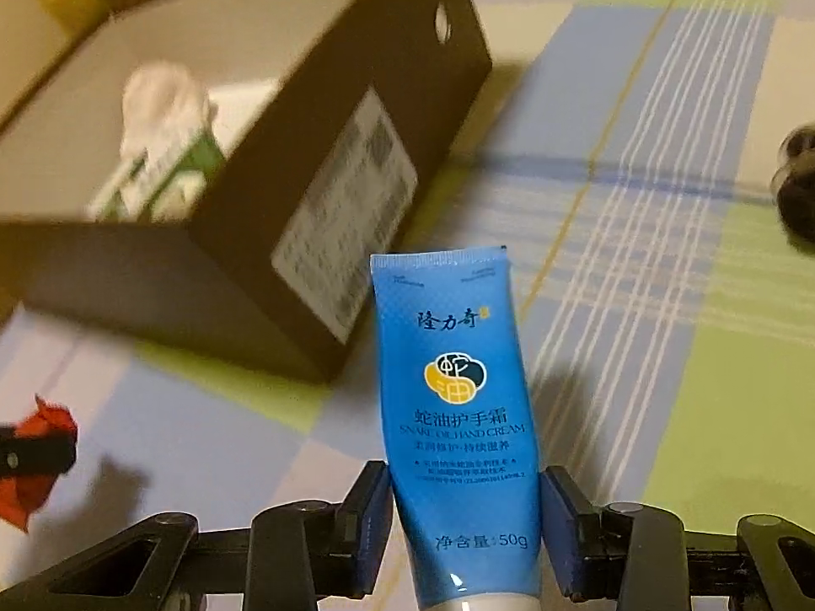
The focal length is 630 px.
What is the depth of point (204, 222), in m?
0.204
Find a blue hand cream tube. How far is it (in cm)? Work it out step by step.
Position in the image: (459, 436)
Edge pixels: (387, 459), (537, 446)
Span in the image = sqrt((537 - 387)**2 + (459 - 446)**2) = 151 px
Physical span ~ 3.1 cm
Distance = focal length * physical span / span in the image = 630 * 3.1 / 151 = 12.9 cm
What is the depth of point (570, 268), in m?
0.287
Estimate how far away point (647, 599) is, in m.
0.070
